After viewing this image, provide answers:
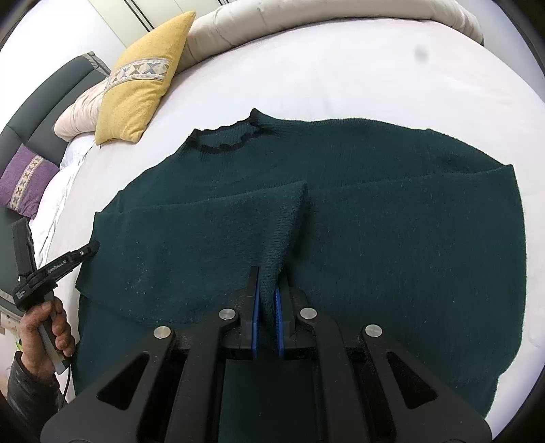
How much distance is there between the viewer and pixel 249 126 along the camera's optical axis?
0.23 metres

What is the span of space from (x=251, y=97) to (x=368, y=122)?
0.799 feet

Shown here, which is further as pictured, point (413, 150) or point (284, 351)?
point (413, 150)

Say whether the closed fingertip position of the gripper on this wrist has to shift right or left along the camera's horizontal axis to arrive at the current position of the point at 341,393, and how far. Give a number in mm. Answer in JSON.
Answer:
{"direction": "right", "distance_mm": 19}

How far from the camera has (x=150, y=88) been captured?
0.44 meters

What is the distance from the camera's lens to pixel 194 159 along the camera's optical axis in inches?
9.66

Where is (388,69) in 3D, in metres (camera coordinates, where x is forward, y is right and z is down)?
(0.234, 0.197, -0.245)

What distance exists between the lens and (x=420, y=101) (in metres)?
0.19

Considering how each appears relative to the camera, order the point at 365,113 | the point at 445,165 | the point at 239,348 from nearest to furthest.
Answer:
the point at 239,348
the point at 445,165
the point at 365,113

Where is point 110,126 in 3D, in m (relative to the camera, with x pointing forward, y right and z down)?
(0.513, -0.527, -0.316)

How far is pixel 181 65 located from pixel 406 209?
2.673 feet

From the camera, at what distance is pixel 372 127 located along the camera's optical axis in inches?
6.45

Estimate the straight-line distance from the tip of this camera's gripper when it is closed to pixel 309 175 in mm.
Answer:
91

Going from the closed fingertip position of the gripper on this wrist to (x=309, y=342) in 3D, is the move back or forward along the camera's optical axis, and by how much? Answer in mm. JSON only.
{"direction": "back", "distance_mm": 64}

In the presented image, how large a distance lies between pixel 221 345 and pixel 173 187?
21.3 centimetres

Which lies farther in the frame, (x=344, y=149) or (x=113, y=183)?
(x=113, y=183)

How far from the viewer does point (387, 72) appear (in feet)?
0.76

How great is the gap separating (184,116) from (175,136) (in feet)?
0.23

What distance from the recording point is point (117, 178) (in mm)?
444

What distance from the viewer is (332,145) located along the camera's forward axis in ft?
0.57

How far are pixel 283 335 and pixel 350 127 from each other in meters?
0.18

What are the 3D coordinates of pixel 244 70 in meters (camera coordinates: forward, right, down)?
(0.404, -0.053, -0.350)

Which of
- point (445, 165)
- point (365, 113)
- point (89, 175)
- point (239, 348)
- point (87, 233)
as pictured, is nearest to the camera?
point (239, 348)

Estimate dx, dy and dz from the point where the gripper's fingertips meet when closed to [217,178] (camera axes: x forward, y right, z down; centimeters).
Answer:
(8.4, -5.3, -8.0)

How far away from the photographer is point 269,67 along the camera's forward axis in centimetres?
36.7

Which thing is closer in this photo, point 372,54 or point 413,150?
point 413,150

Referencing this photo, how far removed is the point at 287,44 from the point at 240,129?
0.38 m
